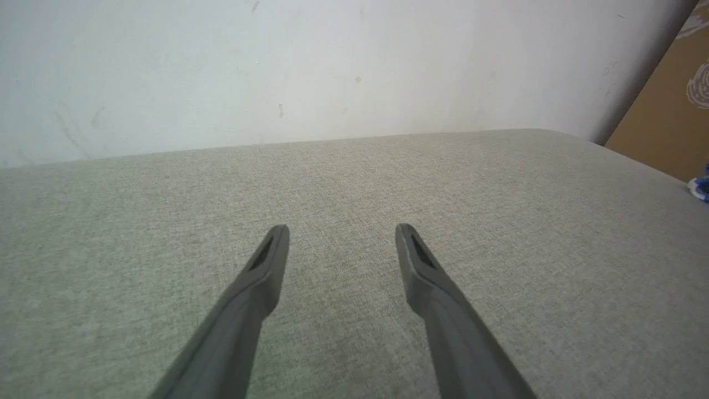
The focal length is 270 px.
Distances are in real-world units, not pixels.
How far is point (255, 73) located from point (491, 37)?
0.436 meters

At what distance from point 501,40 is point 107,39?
0.619 metres

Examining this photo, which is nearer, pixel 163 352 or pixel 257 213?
pixel 163 352

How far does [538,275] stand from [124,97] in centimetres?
44.8

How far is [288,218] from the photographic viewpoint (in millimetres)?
167

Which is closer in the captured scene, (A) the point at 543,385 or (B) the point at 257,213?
(A) the point at 543,385

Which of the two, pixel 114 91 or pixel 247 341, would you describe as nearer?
pixel 247 341

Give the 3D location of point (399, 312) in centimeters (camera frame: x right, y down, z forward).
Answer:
(2.0, 5.2, 11.9)

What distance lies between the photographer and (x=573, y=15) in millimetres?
571

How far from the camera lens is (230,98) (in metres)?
0.377

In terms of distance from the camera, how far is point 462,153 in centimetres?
30.8

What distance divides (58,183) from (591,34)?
97.9 cm

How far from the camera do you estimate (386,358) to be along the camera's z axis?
0.102 m

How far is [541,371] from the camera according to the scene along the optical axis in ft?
0.343

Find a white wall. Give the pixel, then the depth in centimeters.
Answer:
[276,67], 38.0 centimeters

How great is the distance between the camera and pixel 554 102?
2.346 ft

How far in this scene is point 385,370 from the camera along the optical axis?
9.8 cm

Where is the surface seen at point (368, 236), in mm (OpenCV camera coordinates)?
(9, 26, 159)
